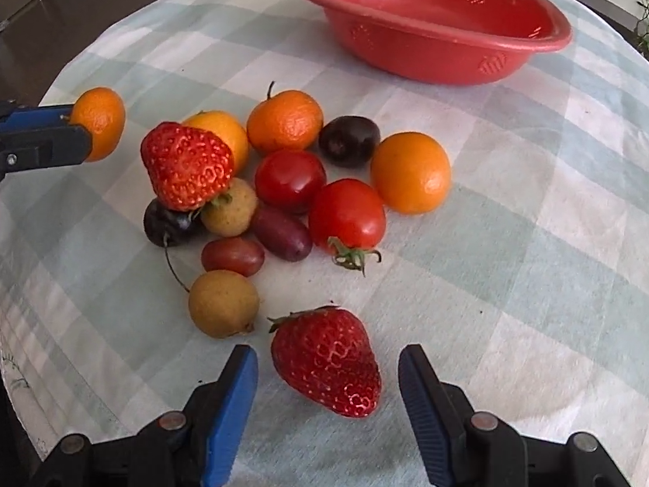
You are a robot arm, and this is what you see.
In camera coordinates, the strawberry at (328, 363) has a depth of 109 millimeters.
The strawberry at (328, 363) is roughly 33 millimeters across.
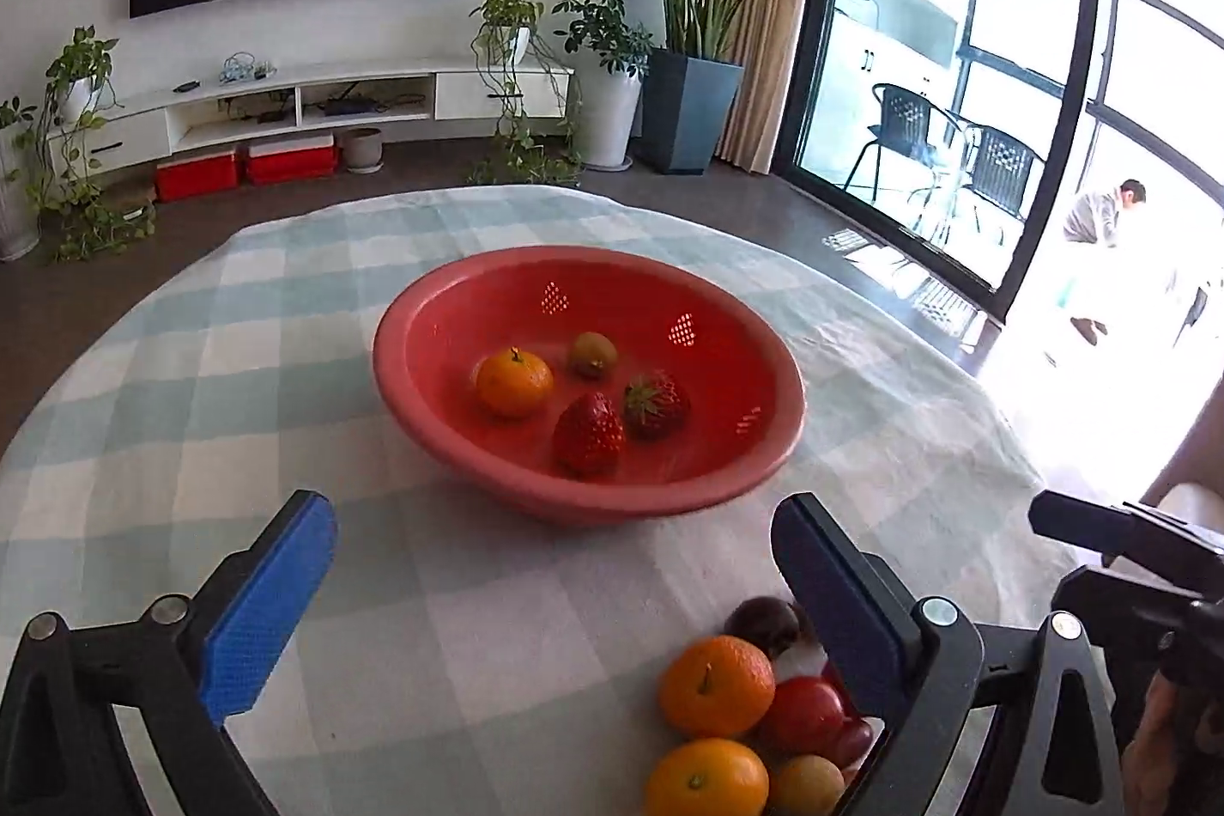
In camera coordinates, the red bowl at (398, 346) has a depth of 224 millimeters.
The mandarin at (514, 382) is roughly 39 millimeters across.
